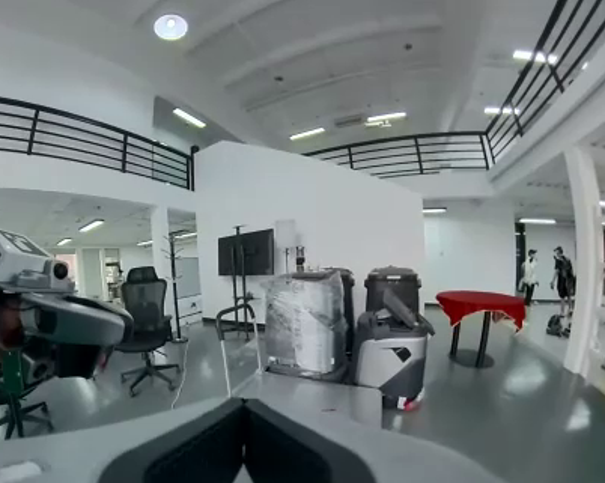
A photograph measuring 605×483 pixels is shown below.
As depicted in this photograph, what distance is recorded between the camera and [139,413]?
45.62 inches

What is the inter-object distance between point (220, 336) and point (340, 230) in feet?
8.171

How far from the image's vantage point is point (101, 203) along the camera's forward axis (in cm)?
305.9

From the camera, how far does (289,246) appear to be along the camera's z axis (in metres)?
3.233

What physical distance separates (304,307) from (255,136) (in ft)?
22.201

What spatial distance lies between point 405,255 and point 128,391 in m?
3.660

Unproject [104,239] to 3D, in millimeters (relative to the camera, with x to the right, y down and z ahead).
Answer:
(-6220, -338, 5631)

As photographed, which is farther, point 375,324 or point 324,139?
point 324,139

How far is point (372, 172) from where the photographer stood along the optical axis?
496.2 cm

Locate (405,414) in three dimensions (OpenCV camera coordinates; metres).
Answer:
(0.867, 1.253, 1.427)

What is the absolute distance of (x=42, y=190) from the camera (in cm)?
177.3

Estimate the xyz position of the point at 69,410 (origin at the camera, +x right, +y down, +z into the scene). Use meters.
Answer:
(-1.883, 1.342, 0.915)

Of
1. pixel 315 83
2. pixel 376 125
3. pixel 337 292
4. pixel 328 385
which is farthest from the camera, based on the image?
pixel 376 125

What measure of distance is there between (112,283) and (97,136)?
247.32 inches

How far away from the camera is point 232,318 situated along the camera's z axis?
155.05 inches

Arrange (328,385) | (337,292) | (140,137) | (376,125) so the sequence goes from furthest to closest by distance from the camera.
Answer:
1. (376,125)
2. (140,137)
3. (337,292)
4. (328,385)

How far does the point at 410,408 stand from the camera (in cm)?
146.7

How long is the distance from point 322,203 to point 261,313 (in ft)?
6.592

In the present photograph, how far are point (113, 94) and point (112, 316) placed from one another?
495.9 centimetres

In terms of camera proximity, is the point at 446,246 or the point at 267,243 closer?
the point at 267,243

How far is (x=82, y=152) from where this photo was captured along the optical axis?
237.6 centimetres

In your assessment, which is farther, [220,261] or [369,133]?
[369,133]

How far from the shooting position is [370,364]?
5.256 ft
